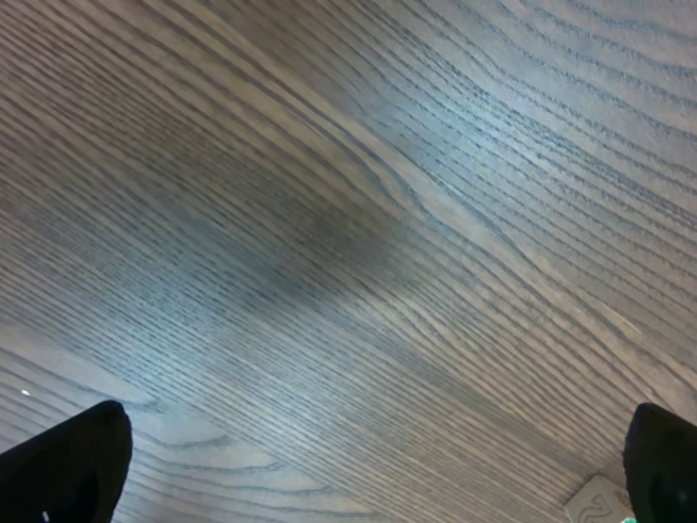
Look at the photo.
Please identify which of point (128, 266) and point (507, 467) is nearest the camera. Point (128, 266)
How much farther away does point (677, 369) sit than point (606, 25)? 52 mm
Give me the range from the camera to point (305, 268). 213 mm
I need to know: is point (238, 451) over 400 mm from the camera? Nope
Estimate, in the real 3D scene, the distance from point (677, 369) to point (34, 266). 314 mm
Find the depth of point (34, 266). 210 mm
